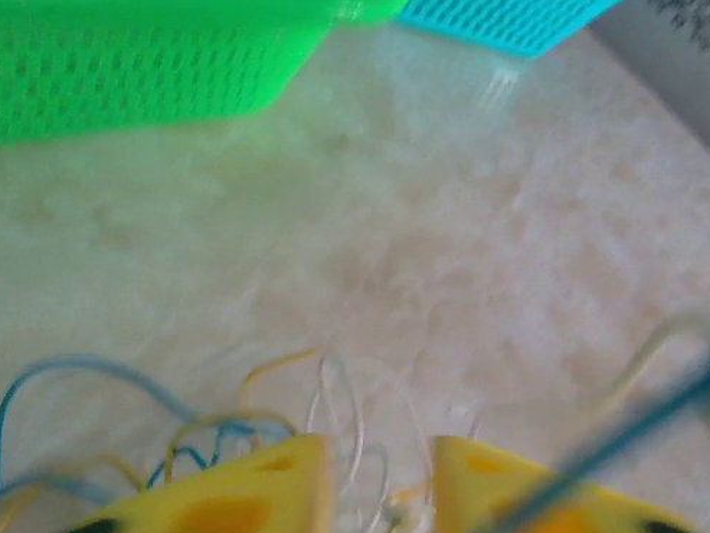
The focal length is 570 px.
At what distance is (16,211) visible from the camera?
0.209 m

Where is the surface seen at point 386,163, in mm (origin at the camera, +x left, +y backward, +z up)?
(-18, -310, 57)

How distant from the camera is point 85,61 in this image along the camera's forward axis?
185mm

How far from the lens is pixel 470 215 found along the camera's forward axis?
0.318 metres

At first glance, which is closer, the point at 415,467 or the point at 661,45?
the point at 415,467

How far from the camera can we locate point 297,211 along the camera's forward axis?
0.266 meters

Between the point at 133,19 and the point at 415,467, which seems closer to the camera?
the point at 133,19

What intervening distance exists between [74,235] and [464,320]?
0.173m

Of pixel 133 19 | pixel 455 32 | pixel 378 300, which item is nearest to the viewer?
pixel 133 19

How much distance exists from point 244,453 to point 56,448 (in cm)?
5.8

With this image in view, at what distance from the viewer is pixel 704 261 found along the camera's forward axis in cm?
40.4

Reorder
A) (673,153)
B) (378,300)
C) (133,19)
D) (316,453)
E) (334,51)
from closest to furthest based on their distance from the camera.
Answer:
(316,453)
(133,19)
(378,300)
(334,51)
(673,153)

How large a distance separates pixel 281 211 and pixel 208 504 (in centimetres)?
19.8

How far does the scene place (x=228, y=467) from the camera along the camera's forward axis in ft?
0.262

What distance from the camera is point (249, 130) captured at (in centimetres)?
28.1

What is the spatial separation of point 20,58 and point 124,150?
0.072 meters

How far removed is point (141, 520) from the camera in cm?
6.6

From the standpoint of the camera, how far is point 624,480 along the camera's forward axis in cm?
26.2

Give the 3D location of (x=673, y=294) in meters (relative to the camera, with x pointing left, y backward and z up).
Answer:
(-0.209, -0.362, -0.018)

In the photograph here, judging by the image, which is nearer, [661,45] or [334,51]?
[334,51]

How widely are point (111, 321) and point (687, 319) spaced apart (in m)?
0.337

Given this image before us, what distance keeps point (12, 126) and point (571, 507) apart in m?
0.217

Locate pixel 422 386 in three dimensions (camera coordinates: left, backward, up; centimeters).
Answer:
(-2.9, -24.3, -5.1)
